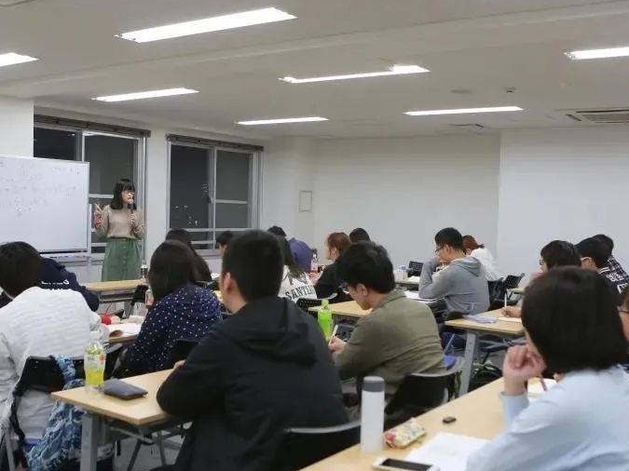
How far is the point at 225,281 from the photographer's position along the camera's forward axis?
2216 millimetres

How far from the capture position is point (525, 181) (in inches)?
367

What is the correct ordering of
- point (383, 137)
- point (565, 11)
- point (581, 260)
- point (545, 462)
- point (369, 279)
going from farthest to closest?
point (383, 137), point (581, 260), point (565, 11), point (369, 279), point (545, 462)

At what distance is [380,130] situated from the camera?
32.7 ft

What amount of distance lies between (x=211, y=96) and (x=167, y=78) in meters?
1.12

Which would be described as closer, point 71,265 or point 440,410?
point 440,410

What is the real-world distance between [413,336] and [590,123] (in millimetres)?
6648

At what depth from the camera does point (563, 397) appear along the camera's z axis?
1436mm

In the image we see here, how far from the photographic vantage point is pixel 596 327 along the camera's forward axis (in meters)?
1.49

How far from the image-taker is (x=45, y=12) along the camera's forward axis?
4.36 m

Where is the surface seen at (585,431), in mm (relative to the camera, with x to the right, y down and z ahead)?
(557, 403, 1409)

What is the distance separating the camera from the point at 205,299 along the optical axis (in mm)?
3065

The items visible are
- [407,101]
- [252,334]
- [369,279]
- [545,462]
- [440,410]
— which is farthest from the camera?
[407,101]

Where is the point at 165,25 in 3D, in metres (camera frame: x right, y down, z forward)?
(-0.98, -1.38, 4.62)

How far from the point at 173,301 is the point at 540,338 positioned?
186 cm

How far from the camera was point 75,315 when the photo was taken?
121 inches

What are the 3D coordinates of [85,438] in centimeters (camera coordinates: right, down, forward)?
(-85, 75, 254)

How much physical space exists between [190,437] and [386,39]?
328 centimetres

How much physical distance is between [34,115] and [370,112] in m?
3.88

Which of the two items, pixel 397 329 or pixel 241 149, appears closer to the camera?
pixel 397 329

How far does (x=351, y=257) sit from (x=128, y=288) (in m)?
3.73

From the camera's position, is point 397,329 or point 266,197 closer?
point 397,329

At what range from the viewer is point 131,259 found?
26.7 feet
